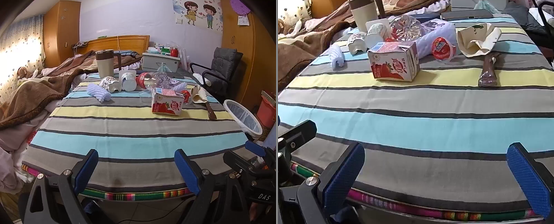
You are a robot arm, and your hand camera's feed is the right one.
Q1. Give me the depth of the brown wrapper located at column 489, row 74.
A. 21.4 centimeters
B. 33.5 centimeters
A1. A. 21.4 centimeters

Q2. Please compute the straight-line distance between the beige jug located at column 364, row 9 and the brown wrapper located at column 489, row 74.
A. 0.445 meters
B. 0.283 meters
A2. A. 0.445 meters

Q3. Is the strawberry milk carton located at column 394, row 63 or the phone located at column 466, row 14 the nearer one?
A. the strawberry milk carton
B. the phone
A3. A. the strawberry milk carton

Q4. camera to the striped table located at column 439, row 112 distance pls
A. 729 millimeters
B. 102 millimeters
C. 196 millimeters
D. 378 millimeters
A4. C. 196 millimeters

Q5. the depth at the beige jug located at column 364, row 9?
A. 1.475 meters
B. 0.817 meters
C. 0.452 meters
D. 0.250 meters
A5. C. 0.452 meters

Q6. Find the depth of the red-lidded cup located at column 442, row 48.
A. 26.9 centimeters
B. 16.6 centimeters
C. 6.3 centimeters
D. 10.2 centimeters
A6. A. 26.9 centimeters

